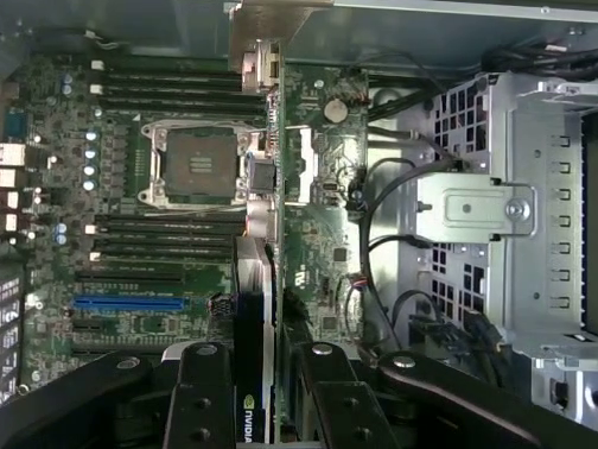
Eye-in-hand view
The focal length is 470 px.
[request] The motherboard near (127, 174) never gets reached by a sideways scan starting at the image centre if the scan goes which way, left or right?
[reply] right
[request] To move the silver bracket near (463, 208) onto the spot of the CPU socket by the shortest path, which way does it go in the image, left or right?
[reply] left
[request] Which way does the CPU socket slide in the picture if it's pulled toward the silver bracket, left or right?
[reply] right
